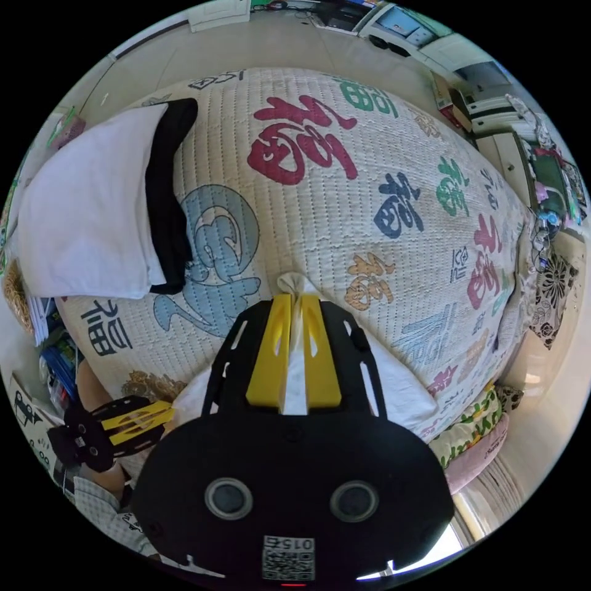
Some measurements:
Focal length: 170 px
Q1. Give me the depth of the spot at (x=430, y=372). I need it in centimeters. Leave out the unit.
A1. 24.9

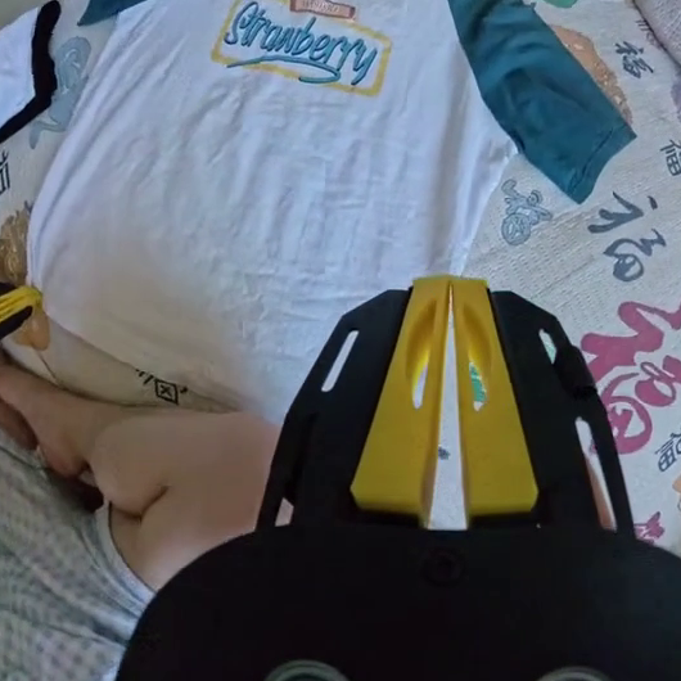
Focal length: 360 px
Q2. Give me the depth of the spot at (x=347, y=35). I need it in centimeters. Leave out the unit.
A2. 30.0

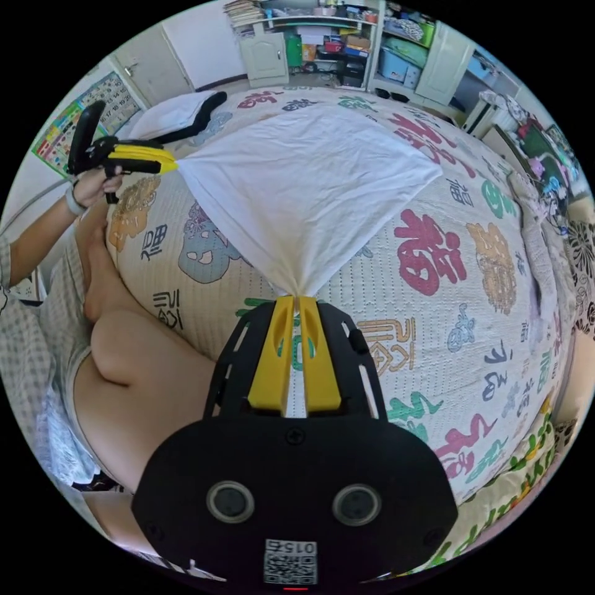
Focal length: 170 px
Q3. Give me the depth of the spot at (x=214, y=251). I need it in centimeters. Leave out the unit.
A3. 19.9

